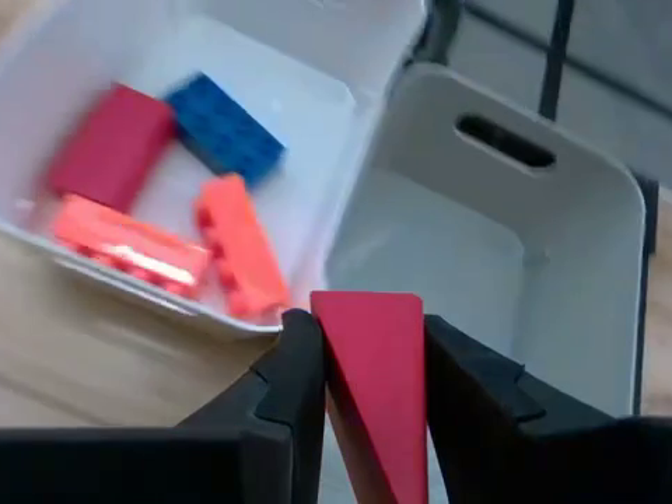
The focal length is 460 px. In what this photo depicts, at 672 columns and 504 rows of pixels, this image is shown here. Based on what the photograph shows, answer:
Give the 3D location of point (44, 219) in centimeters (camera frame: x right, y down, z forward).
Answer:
(-13.8, -1.5, 21.3)

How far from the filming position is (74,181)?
203 millimetres

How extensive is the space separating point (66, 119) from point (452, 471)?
0.778ft

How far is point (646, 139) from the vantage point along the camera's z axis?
1.689 metres

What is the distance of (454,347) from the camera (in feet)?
0.280

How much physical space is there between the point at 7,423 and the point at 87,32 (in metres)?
0.189

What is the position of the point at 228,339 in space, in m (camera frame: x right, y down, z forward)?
(-0.052, 0.043, 0.222)

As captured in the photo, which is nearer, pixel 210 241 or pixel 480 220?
pixel 210 241

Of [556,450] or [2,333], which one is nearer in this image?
[556,450]

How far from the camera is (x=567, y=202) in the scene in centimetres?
25.7

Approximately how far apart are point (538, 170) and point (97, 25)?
0.248 m

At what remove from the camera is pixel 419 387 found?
0.275 ft

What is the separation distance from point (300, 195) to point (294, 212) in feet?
0.037

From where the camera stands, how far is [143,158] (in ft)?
0.735

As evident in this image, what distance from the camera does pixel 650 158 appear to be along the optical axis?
1.659 meters

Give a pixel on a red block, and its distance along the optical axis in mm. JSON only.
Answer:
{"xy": [374, 385], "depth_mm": 83}

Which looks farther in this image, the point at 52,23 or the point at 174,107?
the point at 174,107

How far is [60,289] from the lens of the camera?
8.35 inches
